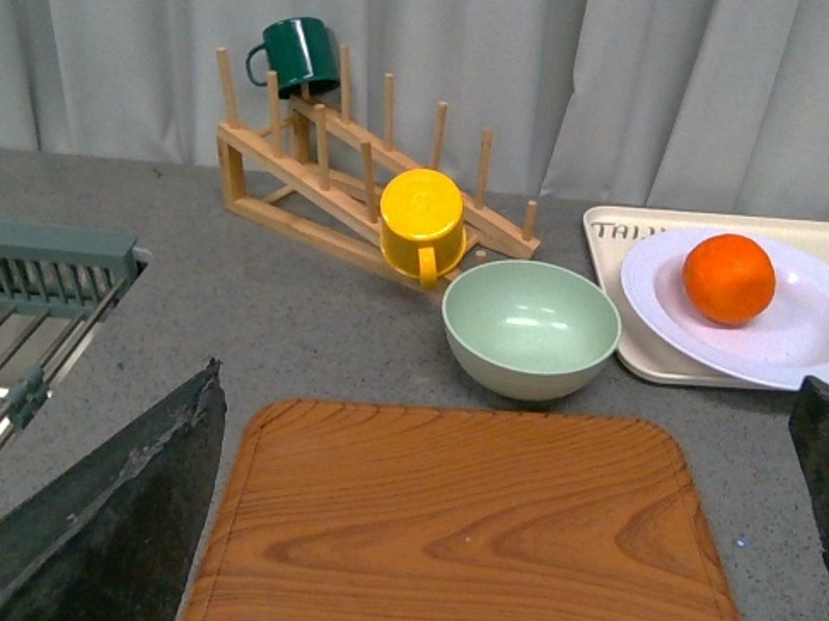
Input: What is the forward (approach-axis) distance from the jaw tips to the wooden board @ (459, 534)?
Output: 19.4 cm
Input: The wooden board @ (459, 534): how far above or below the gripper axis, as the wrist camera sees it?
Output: Down by 27.3 cm
